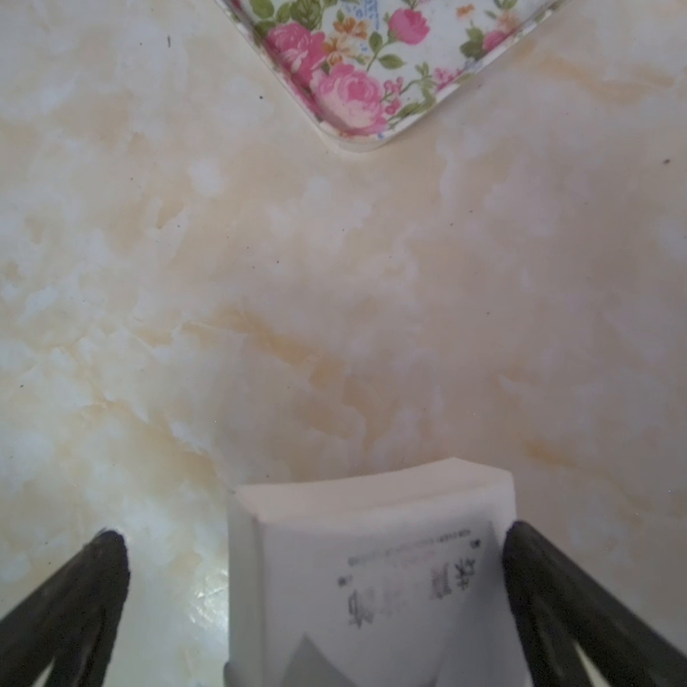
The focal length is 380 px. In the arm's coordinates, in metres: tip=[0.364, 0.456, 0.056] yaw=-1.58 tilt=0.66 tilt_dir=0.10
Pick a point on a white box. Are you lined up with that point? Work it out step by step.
White box: at (373, 570)
Where the gripper would land if it went straight down: (317, 549)
Error right in the picture ≈ 0.013 m
Error up in the picture ≈ -0.001 m
Picture right, in the arm's axes = (cos(yaw), sin(yaw)) = (cos(-1.58), sin(-1.58)) = (-0.009, -1.000)
Picture up, in the arm's axes = (-sin(yaw), cos(yaw)) = (1.000, -0.009)
Move = error right × picture right + error up × picture up = 0.013 × (-0.009, -1.000) + (-0.001) × (1.000, -0.009) = (-0.001, -0.013) m
Goal = tip + move = (0.364, 0.456) + (-0.001, -0.013) = (0.363, 0.443) m
Distance to move = √((-0.001)² + (-0.013)²) = 0.013 m
Lined up (within 0.02 m)? 0.013 < 0.02, so yes
